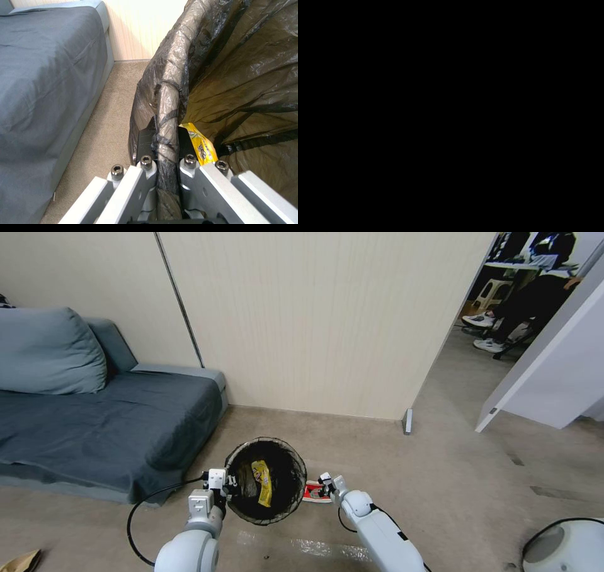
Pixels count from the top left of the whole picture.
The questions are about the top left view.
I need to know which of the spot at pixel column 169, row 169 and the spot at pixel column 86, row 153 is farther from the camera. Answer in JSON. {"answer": "spot at pixel column 86, row 153"}
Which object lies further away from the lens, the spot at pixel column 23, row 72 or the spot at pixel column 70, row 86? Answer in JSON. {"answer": "spot at pixel column 70, row 86"}
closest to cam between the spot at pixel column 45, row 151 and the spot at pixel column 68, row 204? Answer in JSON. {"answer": "spot at pixel column 45, row 151"}
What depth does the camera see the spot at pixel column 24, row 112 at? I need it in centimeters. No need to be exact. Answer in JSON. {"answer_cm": 37}
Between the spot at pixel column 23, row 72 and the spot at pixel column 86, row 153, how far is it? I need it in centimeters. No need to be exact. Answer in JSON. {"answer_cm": 31}
